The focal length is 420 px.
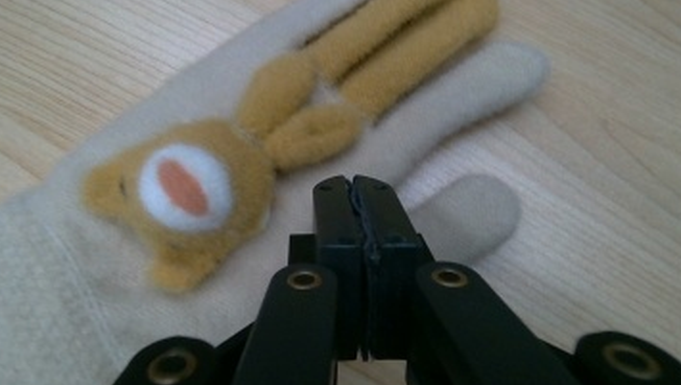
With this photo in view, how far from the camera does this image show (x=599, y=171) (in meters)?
0.14

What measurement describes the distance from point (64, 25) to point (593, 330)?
0.20 metres

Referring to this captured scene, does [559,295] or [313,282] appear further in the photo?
[559,295]

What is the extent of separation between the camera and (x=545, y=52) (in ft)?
0.49

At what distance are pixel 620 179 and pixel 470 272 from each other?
0.318 ft

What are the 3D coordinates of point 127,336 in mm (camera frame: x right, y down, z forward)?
(-48, 32, 91)

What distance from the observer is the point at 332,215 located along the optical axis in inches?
3.36

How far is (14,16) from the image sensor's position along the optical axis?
140 mm

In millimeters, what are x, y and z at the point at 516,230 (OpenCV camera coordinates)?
(54, 12, 132)

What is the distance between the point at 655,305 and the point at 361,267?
106 mm

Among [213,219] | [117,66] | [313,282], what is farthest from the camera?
[117,66]

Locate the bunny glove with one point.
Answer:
(196, 188)

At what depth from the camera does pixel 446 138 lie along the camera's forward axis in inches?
5.44

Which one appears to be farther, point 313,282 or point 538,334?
point 538,334

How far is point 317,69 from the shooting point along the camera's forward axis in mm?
134

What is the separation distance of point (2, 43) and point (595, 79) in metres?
0.21

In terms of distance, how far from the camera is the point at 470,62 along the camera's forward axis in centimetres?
14.0

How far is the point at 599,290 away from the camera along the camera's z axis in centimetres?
13.0
